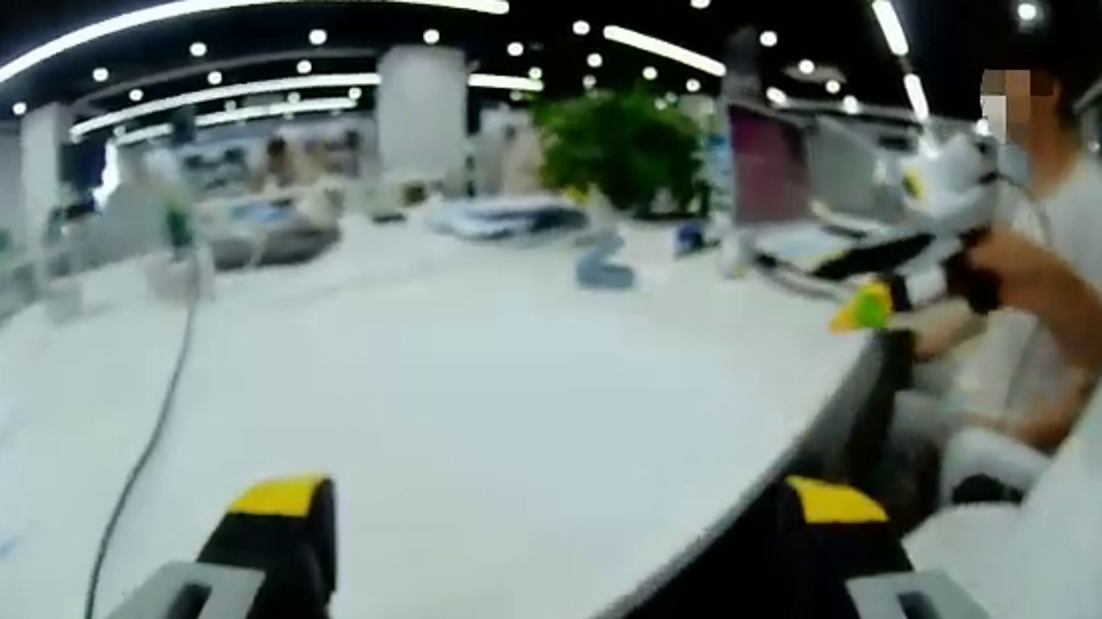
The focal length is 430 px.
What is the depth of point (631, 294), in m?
0.484
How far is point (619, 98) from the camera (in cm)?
66.7
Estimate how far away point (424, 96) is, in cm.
480.6
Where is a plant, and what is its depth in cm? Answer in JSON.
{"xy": [627, 146], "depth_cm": 62.7}
